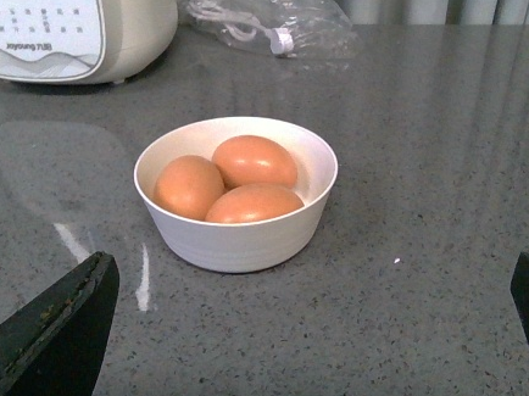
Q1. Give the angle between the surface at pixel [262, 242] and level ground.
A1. About 75°.

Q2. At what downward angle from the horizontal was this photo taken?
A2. About 35°.

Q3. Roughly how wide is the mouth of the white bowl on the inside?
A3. About 0.112 meters.

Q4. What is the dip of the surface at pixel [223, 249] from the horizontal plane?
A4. About 73°.

